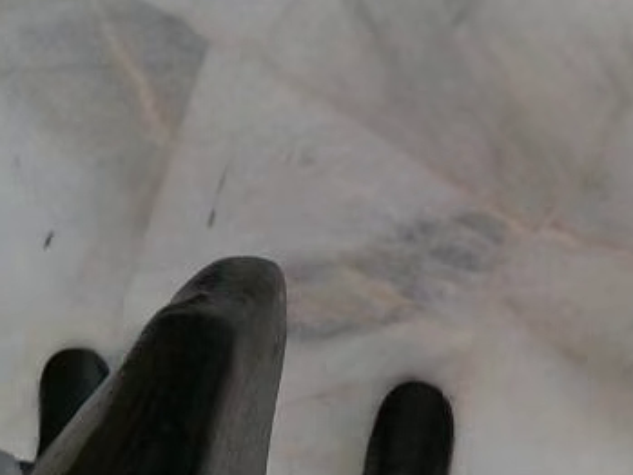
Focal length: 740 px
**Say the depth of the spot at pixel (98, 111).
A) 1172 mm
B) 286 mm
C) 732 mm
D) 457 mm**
C) 732 mm

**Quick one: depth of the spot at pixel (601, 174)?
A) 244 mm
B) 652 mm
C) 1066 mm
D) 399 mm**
B) 652 mm

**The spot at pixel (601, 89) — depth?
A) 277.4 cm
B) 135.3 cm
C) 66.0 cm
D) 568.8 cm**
C) 66.0 cm

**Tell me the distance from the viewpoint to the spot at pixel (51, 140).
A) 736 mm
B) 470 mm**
A) 736 mm

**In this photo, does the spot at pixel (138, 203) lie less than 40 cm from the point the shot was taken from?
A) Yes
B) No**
B) No

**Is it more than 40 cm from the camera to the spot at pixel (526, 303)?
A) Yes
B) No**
A) Yes

